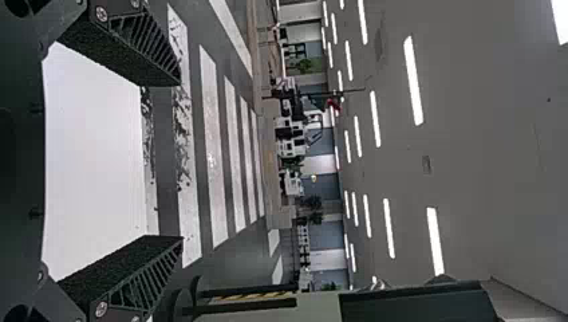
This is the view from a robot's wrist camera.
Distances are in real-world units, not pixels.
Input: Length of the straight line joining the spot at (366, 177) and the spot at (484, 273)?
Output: The spot at (366, 177) and the spot at (484, 273) sit about 5390 mm from each other.
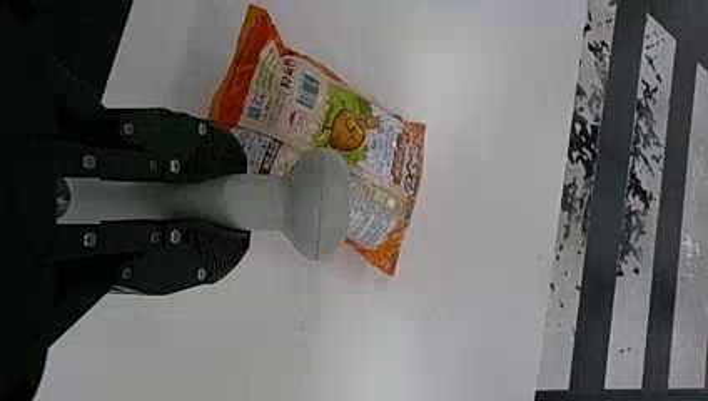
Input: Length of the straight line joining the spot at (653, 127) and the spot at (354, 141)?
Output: The spot at (653, 127) and the spot at (354, 141) sit about 2717 mm from each other.
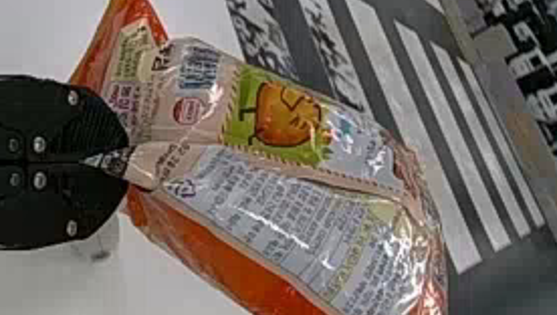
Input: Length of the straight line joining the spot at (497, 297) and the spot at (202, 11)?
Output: The spot at (497, 297) and the spot at (202, 11) sit about 3310 mm from each other.
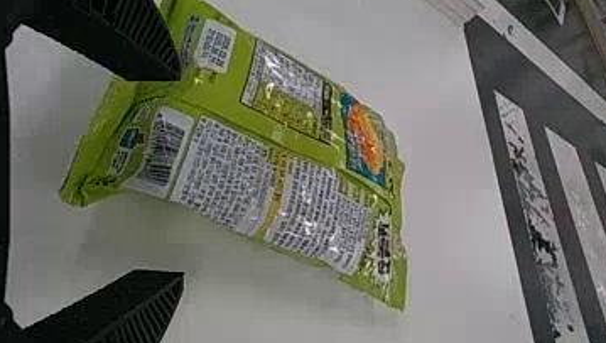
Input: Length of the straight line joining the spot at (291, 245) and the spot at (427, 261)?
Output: The spot at (291, 245) and the spot at (427, 261) sit about 179 mm from each other.
